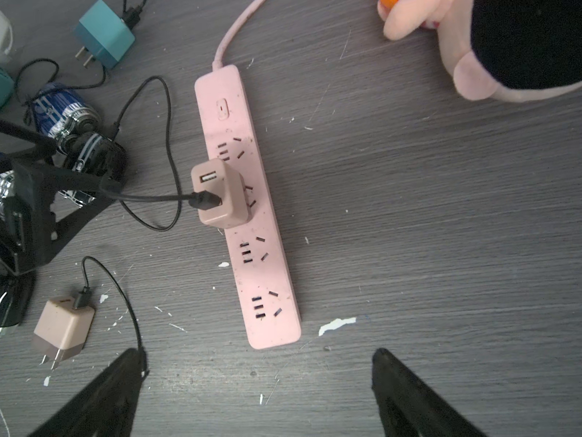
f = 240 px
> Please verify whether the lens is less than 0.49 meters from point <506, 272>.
Yes.
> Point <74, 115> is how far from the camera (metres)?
~0.226 meters.
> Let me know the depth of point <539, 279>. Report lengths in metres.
~0.206 meters.
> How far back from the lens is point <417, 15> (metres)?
~0.196 meters.
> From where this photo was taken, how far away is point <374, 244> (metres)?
~0.219 meters.
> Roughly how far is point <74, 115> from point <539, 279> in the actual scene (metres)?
~0.430 meters.
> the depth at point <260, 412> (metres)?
~0.213 meters.
